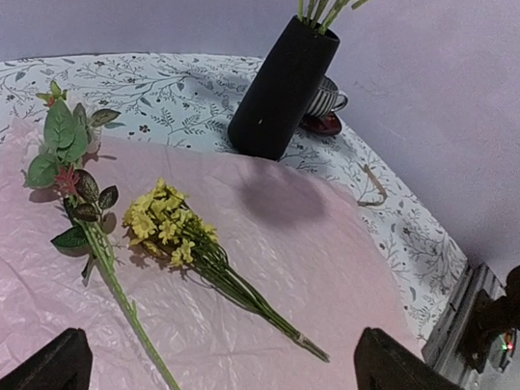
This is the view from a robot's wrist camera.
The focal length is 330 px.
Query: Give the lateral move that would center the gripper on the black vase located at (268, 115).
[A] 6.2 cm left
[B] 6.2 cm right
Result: [B] 6.2 cm right
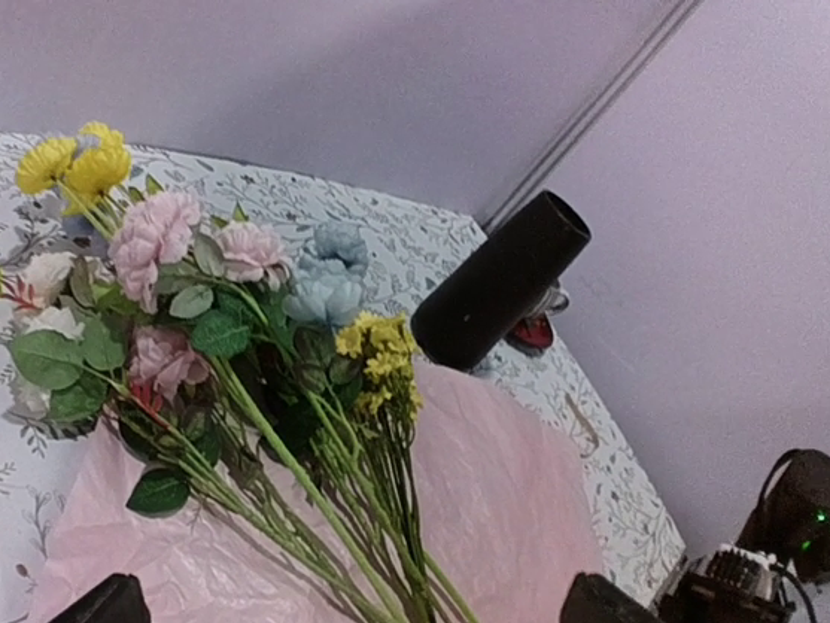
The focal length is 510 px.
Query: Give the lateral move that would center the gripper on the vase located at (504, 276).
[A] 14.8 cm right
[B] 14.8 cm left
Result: [A] 14.8 cm right
